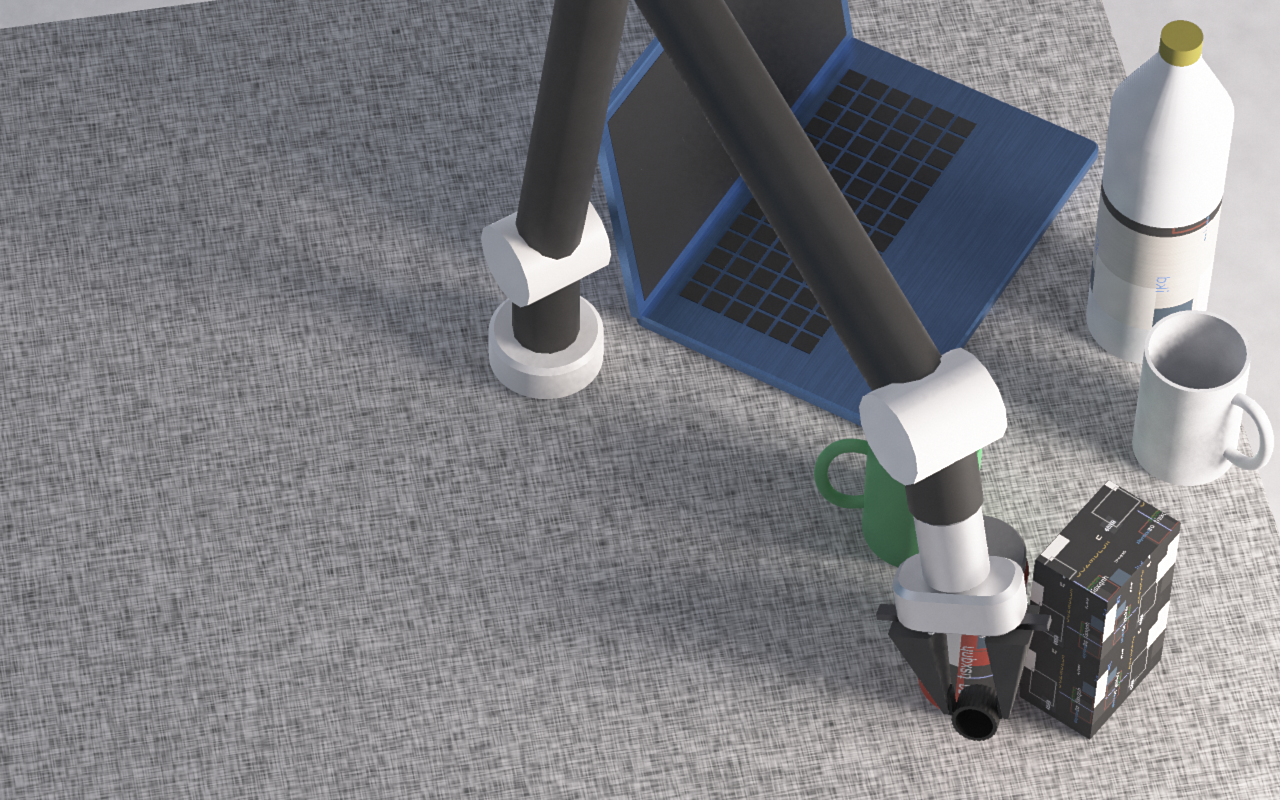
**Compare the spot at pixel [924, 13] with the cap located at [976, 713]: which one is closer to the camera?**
the cap located at [976, 713]

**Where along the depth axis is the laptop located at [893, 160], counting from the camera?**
approx. 13.7 ft

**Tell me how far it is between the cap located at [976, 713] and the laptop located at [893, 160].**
approx. 2.1 ft

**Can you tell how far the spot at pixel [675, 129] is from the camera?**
approx. 13.3 ft

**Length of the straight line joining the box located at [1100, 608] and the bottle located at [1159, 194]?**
approx. 1.1 ft

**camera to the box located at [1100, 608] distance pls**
approx. 12.3 ft

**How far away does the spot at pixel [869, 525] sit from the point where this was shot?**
approx. 13.0 ft

